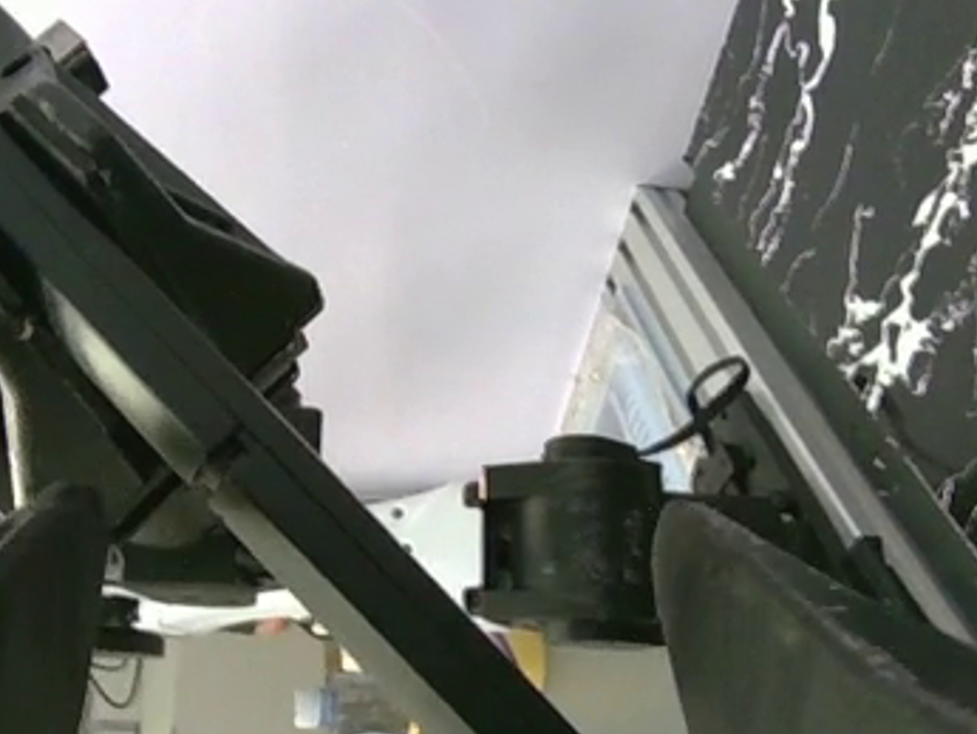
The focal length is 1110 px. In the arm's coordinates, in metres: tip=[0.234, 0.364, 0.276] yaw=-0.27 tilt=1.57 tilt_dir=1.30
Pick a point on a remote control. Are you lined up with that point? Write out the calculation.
Remote control: at (123, 332)
Spot straight below the gripper: right of the picture
Offset right in the picture ≈ 0.028 m, after correcting for the viewing angle (in raw pixels, the point is left of the landing spot)
Offset up in the picture ≈ 0.005 m
Picture right, in the arm's axes = (cos(yaw), sin(yaw)) = (cos(-0.27), sin(-0.27)) = (0.964, -0.267)
Picture up, in the arm's axes = (-sin(yaw), cos(yaw)) = (0.267, 0.964)
Move = offset right · picture right + offset up · picture up = 0.028 · (0.964, -0.267) + 0.005 · (0.267, 0.964) = (0.028, -0.003) m
New position = tip + move = (0.234, 0.364) + (0.028, -0.003) = (0.262, 0.361) m
Length of the move = √(0.028² + (-0.003)²) = 0.028 m
Lined up (within 0.02 m)? 0.028 ≥ 0.02, so no
